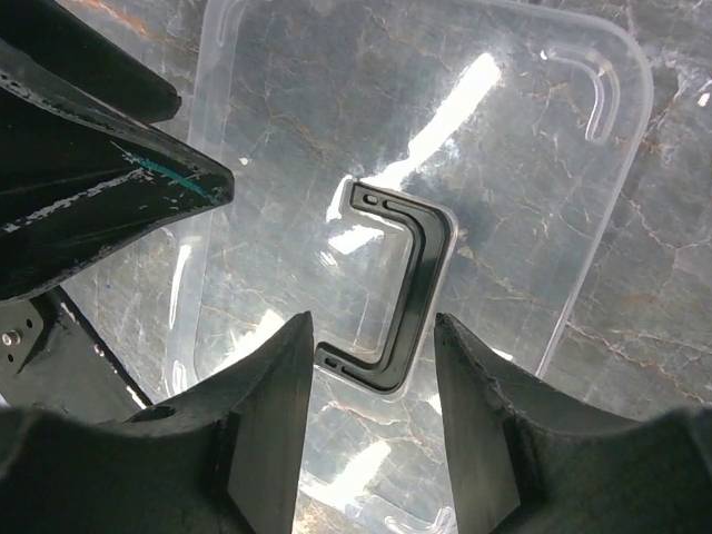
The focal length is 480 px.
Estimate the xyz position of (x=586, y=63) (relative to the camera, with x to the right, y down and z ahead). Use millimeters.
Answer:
(77, -68, 156)

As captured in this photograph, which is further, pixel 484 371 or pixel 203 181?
pixel 203 181

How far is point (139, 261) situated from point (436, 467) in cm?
19.2

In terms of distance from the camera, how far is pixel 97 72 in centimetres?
17.5

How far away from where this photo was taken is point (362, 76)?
192mm

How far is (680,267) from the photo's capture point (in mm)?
157

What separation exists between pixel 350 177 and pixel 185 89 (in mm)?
96

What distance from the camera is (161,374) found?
0.29m

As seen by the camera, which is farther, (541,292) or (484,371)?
(541,292)

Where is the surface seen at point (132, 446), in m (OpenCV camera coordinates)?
(-0.020, 0.016, 0.044)

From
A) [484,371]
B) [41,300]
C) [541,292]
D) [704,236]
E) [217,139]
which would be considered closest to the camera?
[484,371]

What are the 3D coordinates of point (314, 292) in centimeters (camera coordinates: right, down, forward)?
(-1.9, 1.2, 22.5)

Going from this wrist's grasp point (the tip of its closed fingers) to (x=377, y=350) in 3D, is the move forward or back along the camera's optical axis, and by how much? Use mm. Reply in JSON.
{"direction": "forward", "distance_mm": 65}

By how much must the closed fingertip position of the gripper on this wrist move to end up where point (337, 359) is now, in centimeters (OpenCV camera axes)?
(-1.3, 2.2, 5.6)

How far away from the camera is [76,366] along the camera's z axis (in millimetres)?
319

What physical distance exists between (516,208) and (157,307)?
202mm

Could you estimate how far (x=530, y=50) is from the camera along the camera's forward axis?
6.43 inches

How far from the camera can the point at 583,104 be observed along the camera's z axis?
159 millimetres

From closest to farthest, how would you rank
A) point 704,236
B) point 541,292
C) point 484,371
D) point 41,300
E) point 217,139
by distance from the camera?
point 484,371, point 704,236, point 541,292, point 217,139, point 41,300

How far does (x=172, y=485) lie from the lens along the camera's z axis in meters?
0.05

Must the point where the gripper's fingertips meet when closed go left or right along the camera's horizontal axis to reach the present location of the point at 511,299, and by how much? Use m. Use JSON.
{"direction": "right", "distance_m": 0.055}

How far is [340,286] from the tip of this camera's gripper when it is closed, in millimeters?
70

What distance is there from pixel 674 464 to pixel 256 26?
221 millimetres

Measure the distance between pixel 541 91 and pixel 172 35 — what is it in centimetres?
17.0

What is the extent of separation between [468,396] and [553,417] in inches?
0.85

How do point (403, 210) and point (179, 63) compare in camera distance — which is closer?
point (403, 210)

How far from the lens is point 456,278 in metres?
0.19
